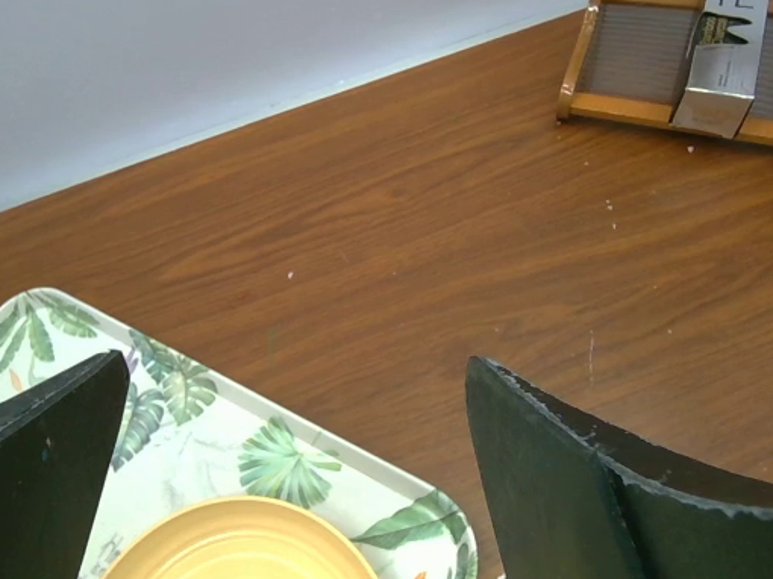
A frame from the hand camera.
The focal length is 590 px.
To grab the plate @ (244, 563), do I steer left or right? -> Left.
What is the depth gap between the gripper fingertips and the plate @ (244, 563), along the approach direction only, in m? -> 0.029 m.
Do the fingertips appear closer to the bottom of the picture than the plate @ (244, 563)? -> No.
